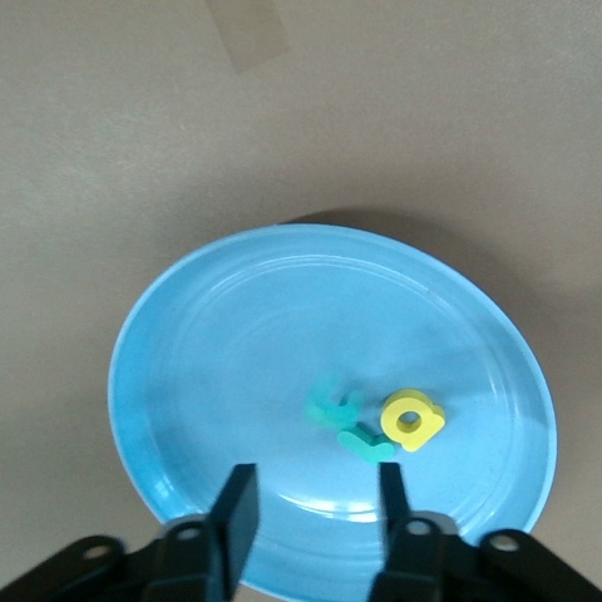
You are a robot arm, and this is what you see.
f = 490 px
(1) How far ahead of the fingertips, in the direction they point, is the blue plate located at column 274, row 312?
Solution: about 0.052 m
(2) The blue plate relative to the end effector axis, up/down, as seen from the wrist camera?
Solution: 0.055 m up
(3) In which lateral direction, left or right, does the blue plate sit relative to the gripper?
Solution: left
